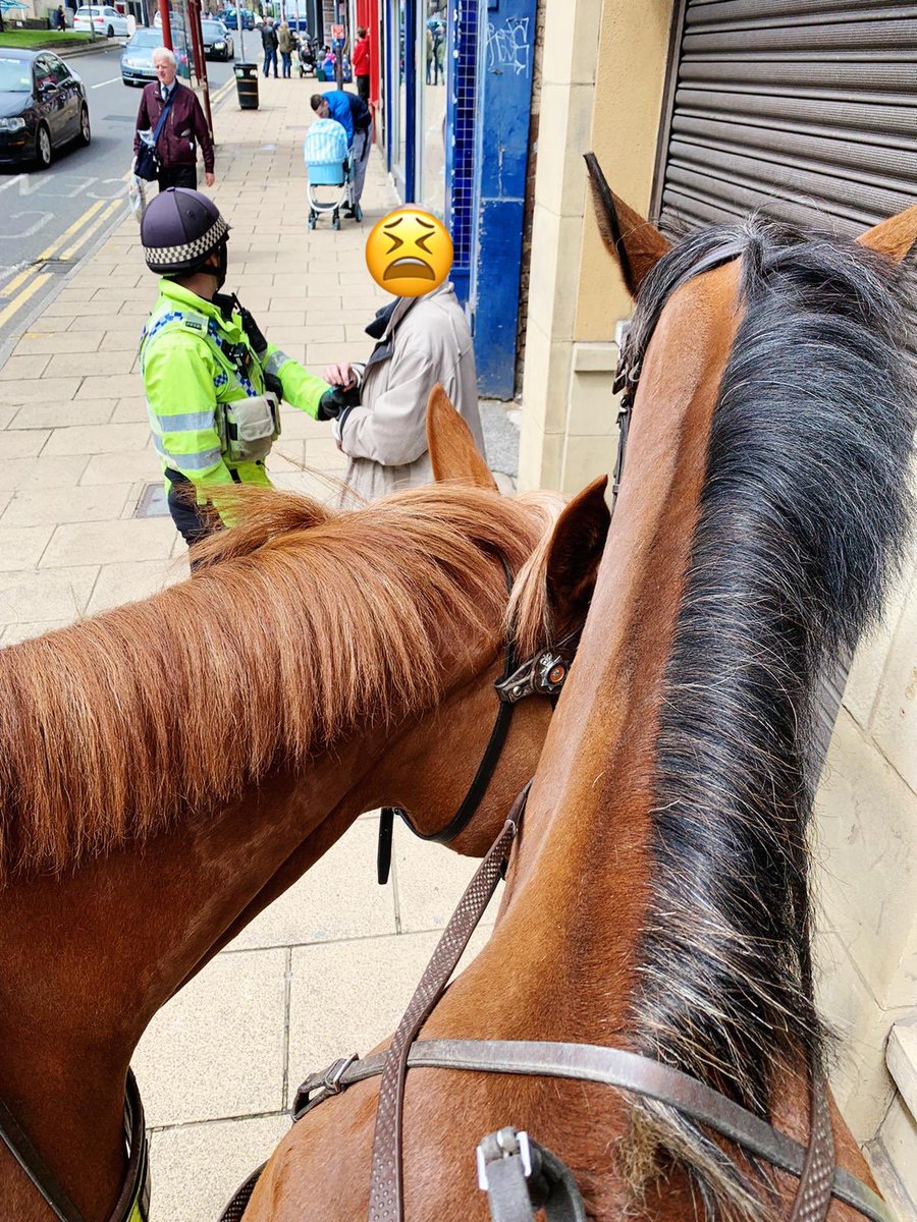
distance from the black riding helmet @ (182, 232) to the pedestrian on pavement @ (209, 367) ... 0.34 meters.
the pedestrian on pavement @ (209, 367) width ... 0.51 meters.
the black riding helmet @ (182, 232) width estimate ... 0.22 meters.
